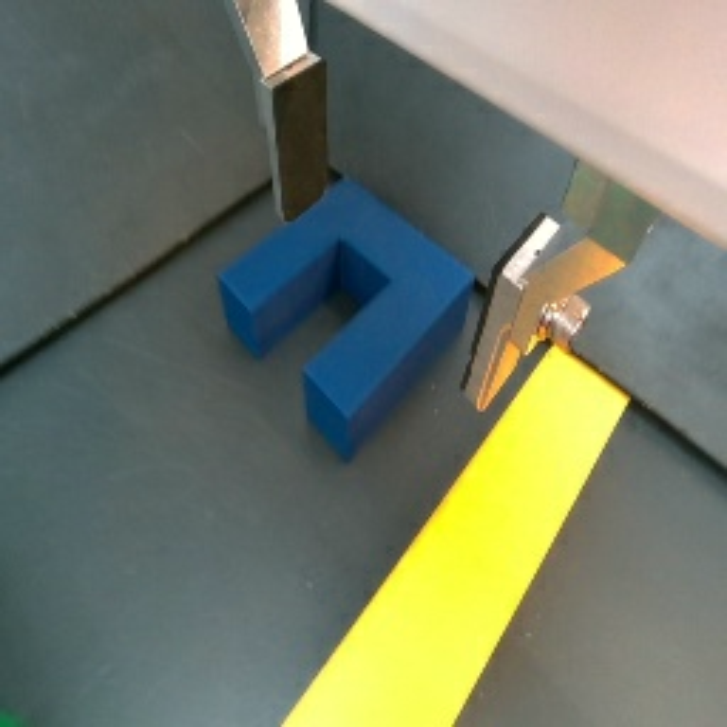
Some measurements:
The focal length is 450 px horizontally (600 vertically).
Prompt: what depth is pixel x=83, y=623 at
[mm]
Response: Roughly 180mm.

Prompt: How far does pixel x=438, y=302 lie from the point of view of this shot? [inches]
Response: I'd estimate 9.1in.

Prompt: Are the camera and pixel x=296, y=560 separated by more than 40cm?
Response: no

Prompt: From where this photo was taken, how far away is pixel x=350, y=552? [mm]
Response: 197mm, roughly.

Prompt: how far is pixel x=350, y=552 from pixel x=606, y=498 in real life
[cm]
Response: Close to 12.5cm.

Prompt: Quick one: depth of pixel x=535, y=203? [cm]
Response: About 26.1cm.

